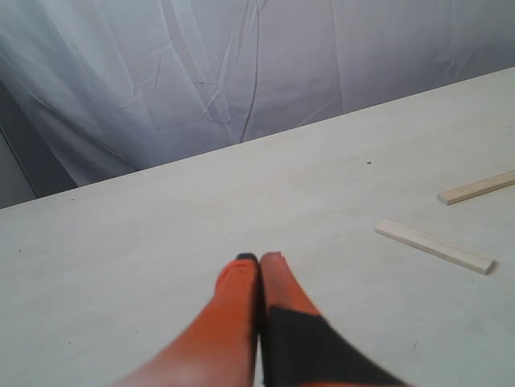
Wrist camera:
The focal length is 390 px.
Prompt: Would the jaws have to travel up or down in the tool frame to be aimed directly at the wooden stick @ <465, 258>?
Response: down

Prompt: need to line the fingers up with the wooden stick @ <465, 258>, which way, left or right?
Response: right

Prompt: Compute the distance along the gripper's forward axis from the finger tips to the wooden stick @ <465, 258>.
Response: 0.208 meters

